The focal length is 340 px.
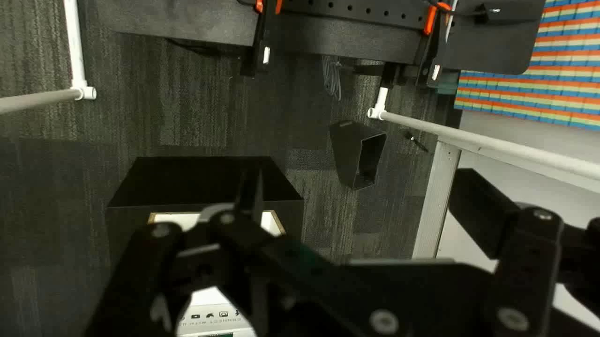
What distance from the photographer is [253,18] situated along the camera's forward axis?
0.47 metres

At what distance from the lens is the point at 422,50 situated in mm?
537
